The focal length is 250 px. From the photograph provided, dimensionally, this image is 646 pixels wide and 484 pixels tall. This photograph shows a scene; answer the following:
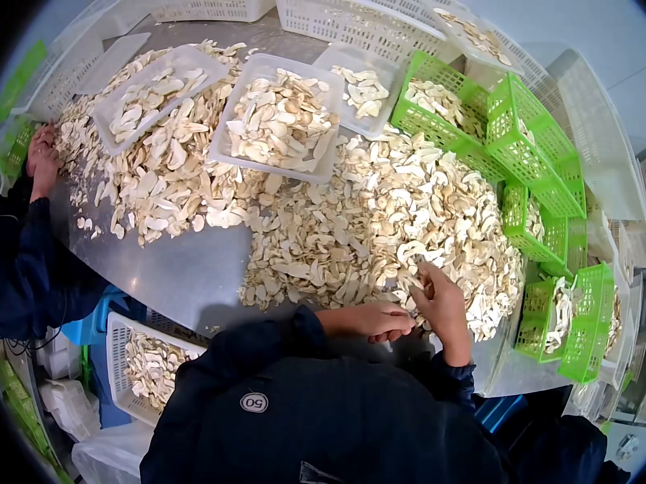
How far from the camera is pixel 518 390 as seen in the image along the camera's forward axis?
457 millimetres

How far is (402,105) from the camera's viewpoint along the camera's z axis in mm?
417

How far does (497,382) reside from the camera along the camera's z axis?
1.451 ft

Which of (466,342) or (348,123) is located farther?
(348,123)

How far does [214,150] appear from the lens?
0.34 m

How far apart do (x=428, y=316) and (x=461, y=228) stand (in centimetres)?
19.2

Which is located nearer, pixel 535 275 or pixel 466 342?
pixel 466 342

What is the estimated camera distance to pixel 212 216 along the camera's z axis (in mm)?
404

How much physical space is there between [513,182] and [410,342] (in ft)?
1.53

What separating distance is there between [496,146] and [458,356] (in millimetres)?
390

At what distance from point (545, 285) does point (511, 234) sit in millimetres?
172

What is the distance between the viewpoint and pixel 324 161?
0.41m

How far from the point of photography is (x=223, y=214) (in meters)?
0.40

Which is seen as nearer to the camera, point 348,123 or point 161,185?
point 161,185

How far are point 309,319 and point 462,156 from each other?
483 millimetres

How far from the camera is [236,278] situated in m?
0.40

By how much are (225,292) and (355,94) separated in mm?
481

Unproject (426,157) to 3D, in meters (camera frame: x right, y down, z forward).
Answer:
(0.209, -0.174, 0.451)

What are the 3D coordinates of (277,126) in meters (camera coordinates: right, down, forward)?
(-0.073, -0.179, 0.351)

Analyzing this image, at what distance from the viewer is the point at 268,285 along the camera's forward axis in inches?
15.75

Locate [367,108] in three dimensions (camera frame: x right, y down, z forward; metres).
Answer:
(0.091, -0.289, 0.471)
